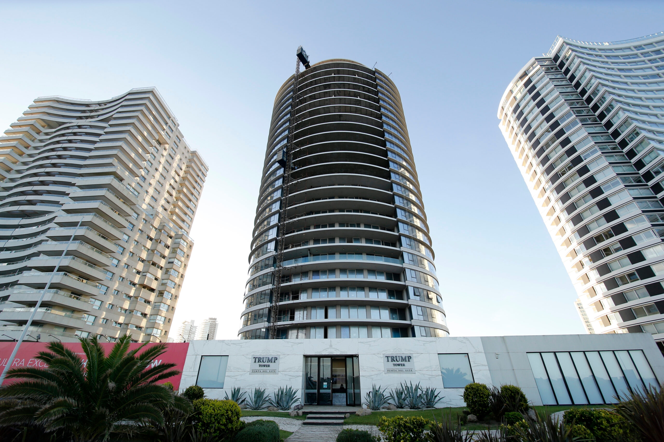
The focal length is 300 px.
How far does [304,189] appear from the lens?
47.2m

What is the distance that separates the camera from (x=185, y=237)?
7706 cm

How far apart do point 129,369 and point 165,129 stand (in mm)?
82786

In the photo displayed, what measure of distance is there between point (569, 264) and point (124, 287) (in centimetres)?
8884

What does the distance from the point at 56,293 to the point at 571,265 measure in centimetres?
9042

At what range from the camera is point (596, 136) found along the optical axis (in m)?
57.9

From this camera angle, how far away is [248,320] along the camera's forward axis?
41.4 m

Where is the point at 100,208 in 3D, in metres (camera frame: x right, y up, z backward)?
(-42.53, 2.34, -54.41)

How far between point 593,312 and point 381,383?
54.3m

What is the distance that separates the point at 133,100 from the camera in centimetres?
7450

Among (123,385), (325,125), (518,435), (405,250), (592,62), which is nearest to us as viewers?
(518,435)

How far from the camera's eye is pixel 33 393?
10.3 metres

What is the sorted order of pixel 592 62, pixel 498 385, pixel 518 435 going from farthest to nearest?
pixel 592 62, pixel 498 385, pixel 518 435

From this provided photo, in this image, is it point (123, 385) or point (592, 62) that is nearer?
point (123, 385)

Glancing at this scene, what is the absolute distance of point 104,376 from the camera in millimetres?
10828

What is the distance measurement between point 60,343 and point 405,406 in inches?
813

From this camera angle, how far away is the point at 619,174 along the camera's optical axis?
5238 cm

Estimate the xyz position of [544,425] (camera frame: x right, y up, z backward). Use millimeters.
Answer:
(5250, -5074, -7324)

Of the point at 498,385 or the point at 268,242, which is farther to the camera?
the point at 268,242

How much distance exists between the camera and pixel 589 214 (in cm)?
5466

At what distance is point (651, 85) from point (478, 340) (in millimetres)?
84099

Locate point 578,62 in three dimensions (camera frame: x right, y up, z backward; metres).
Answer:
(55.78, 35.90, -67.00)

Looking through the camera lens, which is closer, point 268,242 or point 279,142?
point 268,242
